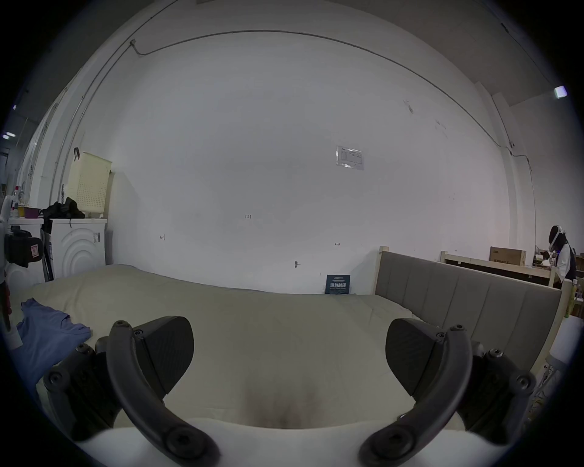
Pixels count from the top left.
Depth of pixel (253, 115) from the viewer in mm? 1066
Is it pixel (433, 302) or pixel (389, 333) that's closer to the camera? pixel (389, 333)
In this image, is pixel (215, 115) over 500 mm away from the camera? Yep.
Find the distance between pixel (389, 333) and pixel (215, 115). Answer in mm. 1497
